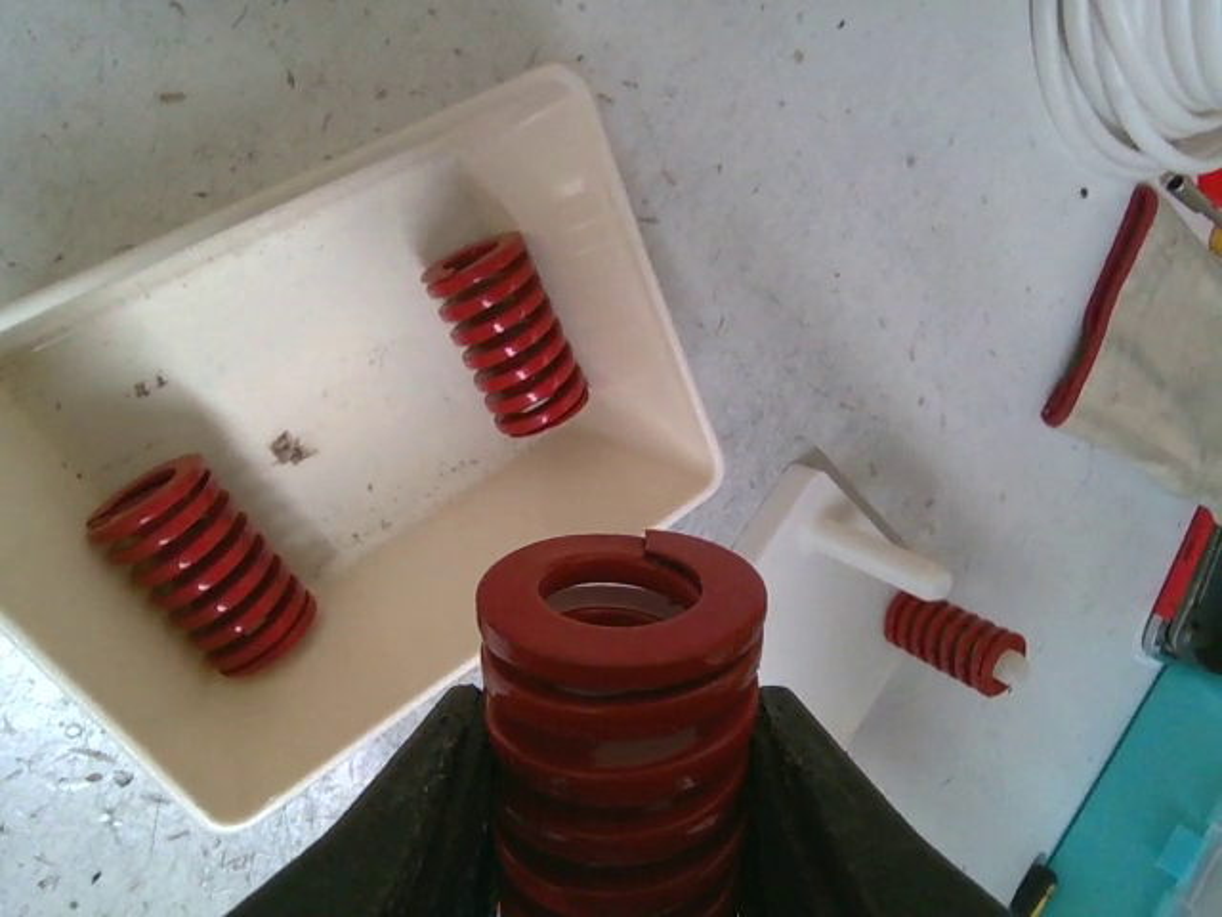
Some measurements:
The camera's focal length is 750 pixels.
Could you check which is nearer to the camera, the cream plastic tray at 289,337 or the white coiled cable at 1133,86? I'd say the cream plastic tray.
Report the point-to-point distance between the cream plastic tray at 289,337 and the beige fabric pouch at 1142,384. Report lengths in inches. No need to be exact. It's about 17 inches.
